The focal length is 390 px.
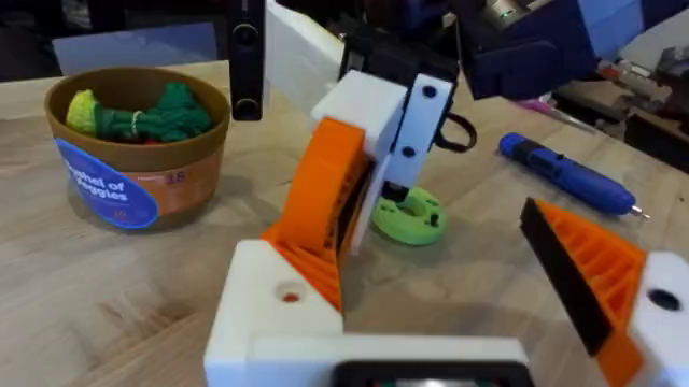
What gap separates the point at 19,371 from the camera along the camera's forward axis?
0.792 ft

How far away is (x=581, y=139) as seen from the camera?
0.802 metres

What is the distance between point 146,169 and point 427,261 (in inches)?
10.86

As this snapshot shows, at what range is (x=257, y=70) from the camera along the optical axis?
0.294m

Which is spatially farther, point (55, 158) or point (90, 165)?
point (55, 158)

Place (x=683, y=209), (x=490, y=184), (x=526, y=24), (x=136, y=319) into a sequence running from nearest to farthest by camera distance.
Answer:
(x=526, y=24) < (x=136, y=319) < (x=490, y=184) < (x=683, y=209)

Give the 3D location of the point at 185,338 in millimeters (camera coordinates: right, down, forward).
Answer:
(-112, 102, 283)

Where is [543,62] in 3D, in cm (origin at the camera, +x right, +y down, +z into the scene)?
(13.8, -9.2, 26.8)

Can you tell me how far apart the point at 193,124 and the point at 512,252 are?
37.1cm

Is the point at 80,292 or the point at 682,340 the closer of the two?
the point at 682,340

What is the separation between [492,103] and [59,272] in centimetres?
80.2

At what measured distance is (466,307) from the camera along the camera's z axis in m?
0.371

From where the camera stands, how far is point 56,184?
14.40 inches

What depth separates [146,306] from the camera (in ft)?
0.965

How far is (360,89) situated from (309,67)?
0.294ft

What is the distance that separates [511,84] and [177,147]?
0.250 meters

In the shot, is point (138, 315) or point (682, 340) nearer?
point (682, 340)

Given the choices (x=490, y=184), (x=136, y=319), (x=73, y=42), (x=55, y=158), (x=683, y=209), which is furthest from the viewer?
(x=73, y=42)

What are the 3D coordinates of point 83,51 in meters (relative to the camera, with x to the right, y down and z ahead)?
(-0.855, -0.485, 1.297)

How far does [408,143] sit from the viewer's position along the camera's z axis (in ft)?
0.707

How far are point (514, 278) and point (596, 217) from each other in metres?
0.245

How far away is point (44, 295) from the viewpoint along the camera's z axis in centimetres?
28.2

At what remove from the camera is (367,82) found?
0.192 meters
